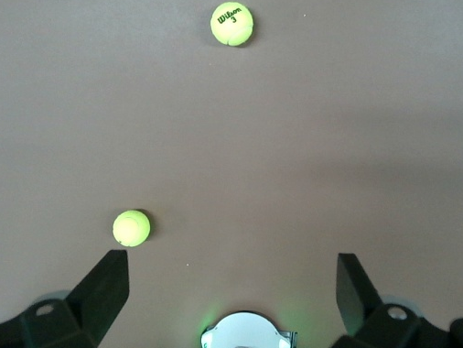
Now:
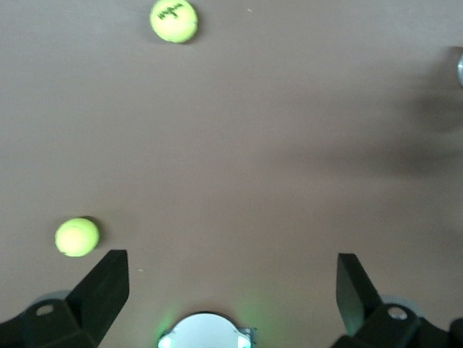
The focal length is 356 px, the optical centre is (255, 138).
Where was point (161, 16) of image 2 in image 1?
[220, 20]
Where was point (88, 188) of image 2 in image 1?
[143, 182]
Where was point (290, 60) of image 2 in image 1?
[343, 65]
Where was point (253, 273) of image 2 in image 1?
[296, 276]
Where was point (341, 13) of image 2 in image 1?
[397, 18]
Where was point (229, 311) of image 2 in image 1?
[270, 312]
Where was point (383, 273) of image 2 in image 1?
[432, 287]
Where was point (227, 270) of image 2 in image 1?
[271, 271]
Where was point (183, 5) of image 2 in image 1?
[241, 9]
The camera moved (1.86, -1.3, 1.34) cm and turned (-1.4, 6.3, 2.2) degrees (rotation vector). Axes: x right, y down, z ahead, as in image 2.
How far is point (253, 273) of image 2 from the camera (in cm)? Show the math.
In image 1: (296, 276)
Lens distortion: small
With the camera's turn undone = (296, 276) rotated by (1.4, -6.3, -2.2) degrees = (261, 264)
Shift in y = 264 - 273 = -9 px, too small to triangulate
Estimated depth: about 71.6 cm
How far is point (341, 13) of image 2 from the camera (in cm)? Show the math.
In image 1: (397, 18)
Lens distortion: small
With the camera's turn undone = (397, 18) rotated by (1.4, -6.3, -2.2) degrees = (350, 8)
Shift in x = 350 - 341 = 9 px, too small to triangulate
Estimated depth: about 60.4 cm
